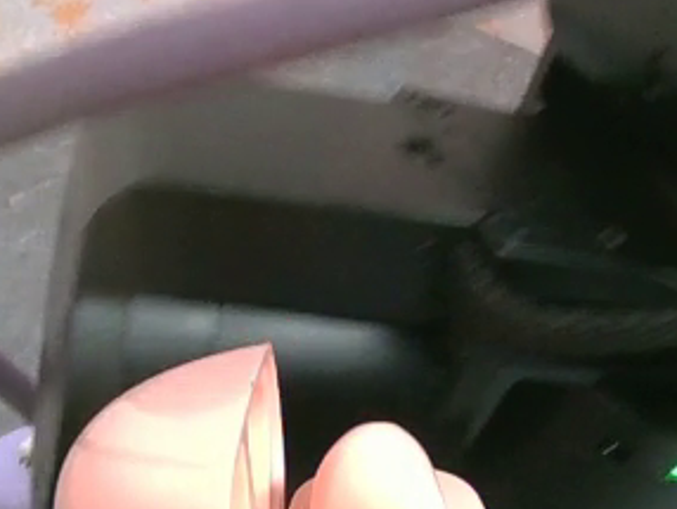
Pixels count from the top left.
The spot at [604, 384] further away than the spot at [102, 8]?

No

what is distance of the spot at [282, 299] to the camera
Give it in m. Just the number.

0.121

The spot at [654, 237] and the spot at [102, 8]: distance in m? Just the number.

0.703

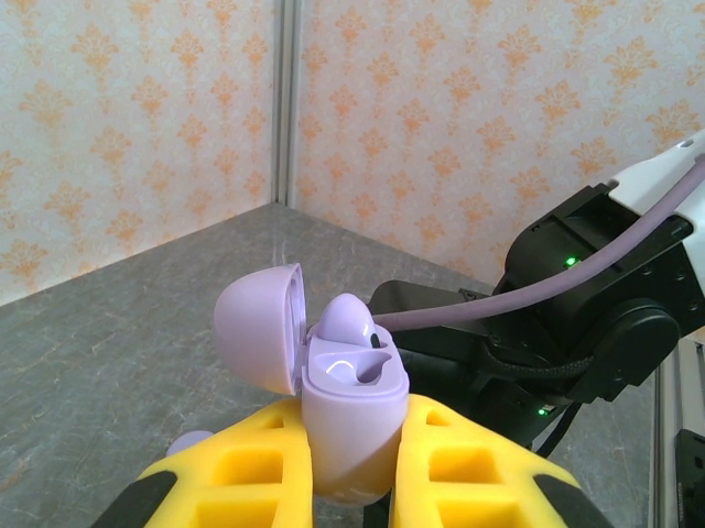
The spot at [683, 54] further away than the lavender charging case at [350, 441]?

Yes

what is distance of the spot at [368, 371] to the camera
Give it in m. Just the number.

0.087

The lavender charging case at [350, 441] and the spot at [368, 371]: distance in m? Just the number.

0.017

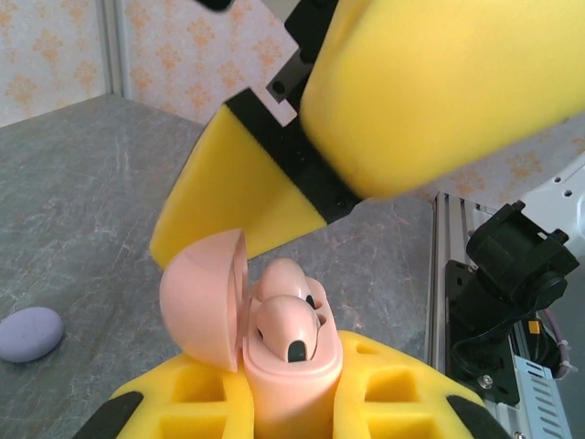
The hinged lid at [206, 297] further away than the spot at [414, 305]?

No

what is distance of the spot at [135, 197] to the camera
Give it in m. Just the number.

0.501

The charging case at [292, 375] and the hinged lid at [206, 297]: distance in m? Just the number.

0.021

